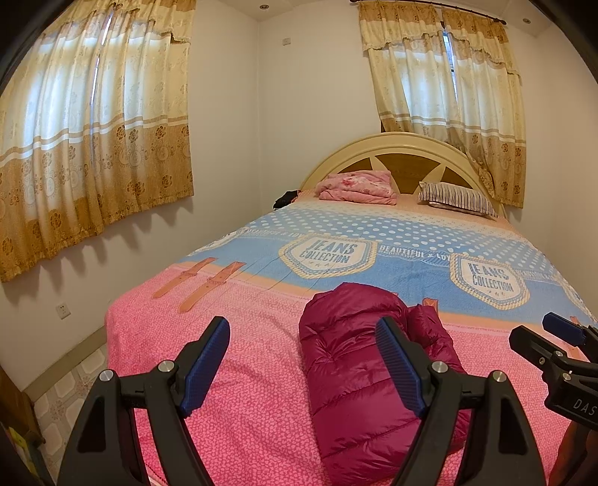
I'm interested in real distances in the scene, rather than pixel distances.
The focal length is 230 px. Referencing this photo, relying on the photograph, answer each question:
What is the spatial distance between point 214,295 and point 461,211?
1626 mm

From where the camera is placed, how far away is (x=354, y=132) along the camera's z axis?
1.785m

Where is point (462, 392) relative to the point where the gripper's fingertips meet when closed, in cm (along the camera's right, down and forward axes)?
(5.8, 1.4, -7.3)

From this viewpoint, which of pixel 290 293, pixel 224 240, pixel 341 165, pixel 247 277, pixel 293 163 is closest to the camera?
pixel 290 293

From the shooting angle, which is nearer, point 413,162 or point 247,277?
point 247,277

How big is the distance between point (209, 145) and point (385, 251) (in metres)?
1.615

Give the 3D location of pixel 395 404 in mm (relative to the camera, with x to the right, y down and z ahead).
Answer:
(106, 166, 206)

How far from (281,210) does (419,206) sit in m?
0.950

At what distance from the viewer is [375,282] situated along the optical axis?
0.596 meters

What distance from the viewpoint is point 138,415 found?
0.241 meters

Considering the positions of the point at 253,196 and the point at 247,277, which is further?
the point at 253,196

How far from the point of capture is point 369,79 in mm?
1518

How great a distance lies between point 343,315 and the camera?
344 mm

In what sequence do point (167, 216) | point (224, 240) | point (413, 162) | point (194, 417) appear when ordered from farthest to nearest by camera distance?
1. point (413, 162)
2. point (167, 216)
3. point (224, 240)
4. point (194, 417)

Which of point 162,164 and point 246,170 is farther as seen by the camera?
point 246,170

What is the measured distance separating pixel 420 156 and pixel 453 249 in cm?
120.1

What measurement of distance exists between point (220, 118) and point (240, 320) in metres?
1.854

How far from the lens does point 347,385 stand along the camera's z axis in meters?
0.251

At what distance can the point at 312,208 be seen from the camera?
1343mm

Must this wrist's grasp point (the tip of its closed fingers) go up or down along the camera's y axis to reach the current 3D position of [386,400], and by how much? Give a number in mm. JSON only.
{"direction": "down", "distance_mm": 129}

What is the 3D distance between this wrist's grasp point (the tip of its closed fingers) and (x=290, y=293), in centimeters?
44.1

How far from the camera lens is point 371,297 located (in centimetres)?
36.3

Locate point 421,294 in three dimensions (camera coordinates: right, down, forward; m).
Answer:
(0.310, 0.097, 0.535)

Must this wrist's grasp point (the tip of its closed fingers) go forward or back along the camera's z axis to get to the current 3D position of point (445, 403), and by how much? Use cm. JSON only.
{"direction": "back", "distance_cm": 7.8}

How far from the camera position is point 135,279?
1.243m

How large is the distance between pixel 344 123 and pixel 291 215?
1.196 m

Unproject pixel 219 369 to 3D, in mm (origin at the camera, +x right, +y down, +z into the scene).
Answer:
(-142, 195, 350)
